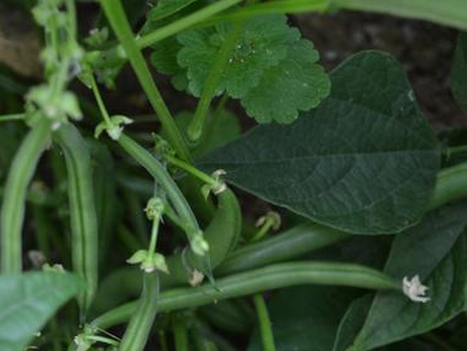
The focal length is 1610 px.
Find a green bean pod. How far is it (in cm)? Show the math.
Pixel: (258, 286)
Opposite edges: (98, 318), (397, 281)
Span in pixels = √((397 − 98)² + (318 − 281)²) = 301 px
Real span ≈ 10.9 cm
Depth = focal length × real span / span in pixels = 1610 × 10.9 / 301 = 58.3 cm
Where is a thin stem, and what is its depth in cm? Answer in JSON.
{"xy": [232, 41], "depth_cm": 52.8}
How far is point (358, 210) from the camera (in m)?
0.57
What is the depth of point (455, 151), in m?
0.59
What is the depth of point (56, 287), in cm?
45.1
